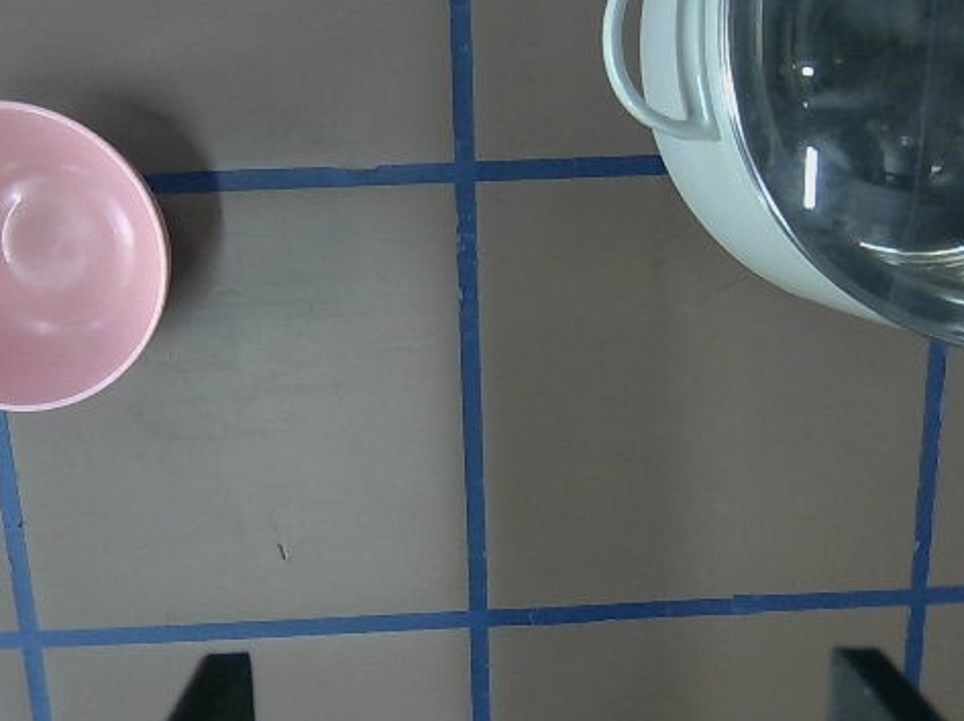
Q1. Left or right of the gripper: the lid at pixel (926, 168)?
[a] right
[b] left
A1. a

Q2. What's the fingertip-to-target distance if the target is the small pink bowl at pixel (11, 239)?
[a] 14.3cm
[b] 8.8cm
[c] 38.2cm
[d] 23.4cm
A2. c

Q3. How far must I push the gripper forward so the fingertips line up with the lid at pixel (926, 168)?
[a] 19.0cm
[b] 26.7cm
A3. b

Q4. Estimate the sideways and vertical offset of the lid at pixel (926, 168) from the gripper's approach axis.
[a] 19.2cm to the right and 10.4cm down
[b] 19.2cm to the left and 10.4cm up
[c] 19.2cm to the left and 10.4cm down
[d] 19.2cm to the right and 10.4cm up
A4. d

